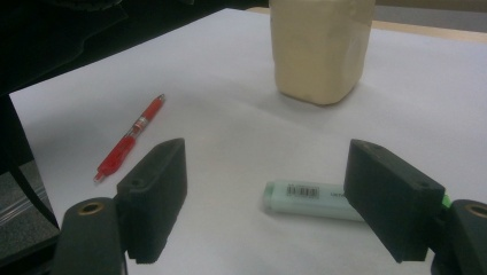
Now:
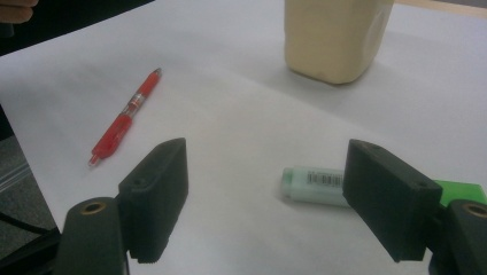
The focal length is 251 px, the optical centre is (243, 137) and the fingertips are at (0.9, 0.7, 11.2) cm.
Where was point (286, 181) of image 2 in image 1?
[267, 194]
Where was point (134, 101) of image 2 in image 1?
[138, 124]
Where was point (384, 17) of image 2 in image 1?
[362, 42]
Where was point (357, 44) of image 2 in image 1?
[337, 67]
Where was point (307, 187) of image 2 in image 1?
[286, 199]
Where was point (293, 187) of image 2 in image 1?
[273, 199]
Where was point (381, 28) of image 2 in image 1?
[361, 52]
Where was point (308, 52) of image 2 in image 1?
[294, 76]
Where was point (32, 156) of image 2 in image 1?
[45, 174]
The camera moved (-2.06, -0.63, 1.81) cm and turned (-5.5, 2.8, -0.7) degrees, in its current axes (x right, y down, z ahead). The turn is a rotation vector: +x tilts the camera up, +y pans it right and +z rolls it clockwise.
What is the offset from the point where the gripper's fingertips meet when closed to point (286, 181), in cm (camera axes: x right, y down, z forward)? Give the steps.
Same point in image 1: (267, 194)
Lens distortion: small
With the camera's turn undone = (267, 194) rotated by (5.5, -2.8, 0.7) degrees = (254, 169)
Parallax in x = 254 − 286 = -32 px
Pixels from centre = 254 − 243 = 11 px
Depth = (focal length × move right − pixels from centre × move ahead) ÷ parallax = (251 × (-2.06) − 11 × 1.81) ÷ (-32) = (-517.06 − 19.91) ÷ (-32) = -536.97 ÷ (-32) = 16.8 cm
Right of the camera = (x − centre x) × depth ÷ focal length = (286 − 243) × 16.8 ÷ 251 = 2.9 cm
Down from the camera = (y − centre y) × depth ÷ focal length = (181 − 137) × 16.8 ÷ 251 = 2.9 cm
Offset = (right, down, depth) − fingertips = (2.9, 2.9, 16.8) − (0.9, 0.7, 11.2) = (2.0, 2.2, 5.6) cm
Between the fingers? no
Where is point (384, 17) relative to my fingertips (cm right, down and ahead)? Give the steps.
Same point in image 1: (362, 42)
Lens distortion: small
With the camera's turn undone = (362, 42) rotated by (5.5, -2.8, 0.7) degrees = (353, 17)
Parallax in x = 353 − 384 = -31 px
Pixels from centre = 353 − 243 = 110 px
Depth = (focal length × move right − pixels from centre × move ahead) ÷ parallax = (251 × (-2.06) − 110 × 1.81) ÷ (-31) = (-517.06 − 199.1) ÷ (-31) = -716.16 ÷ (-31) = 23.1 cm
Right of the camera ≈ 13.2 cm
Down from the camera ≈ -11.2 cm
Offset = (right, down, depth) − fingertips = (13.2, -11.2, 23.1) − (0.9, 0.7, 11.2) = (12.3, -11.9, 11.9) cm
Between the fingers? no
